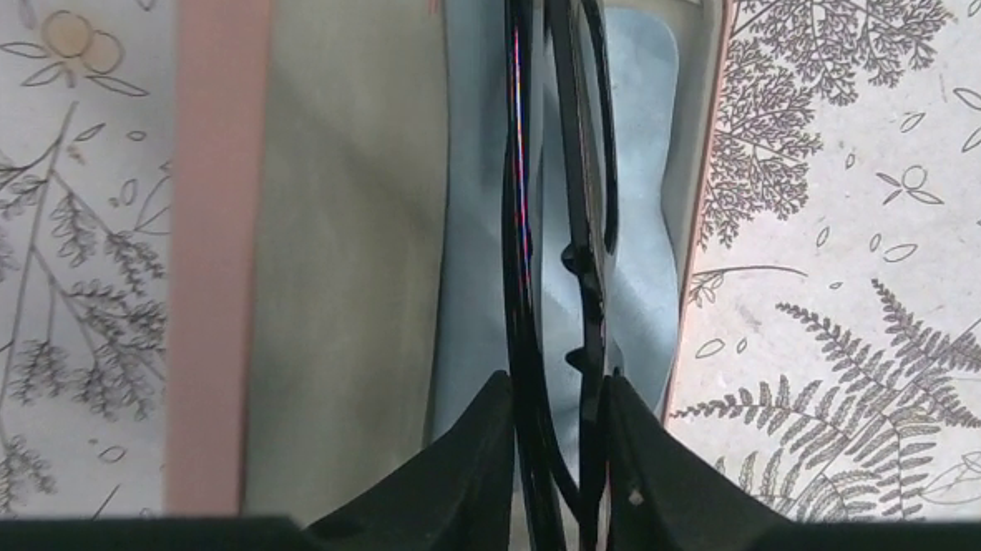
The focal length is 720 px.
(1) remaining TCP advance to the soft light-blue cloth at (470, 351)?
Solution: Approx. 0.025 m.
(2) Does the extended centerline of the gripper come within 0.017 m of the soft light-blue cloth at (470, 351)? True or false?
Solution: false
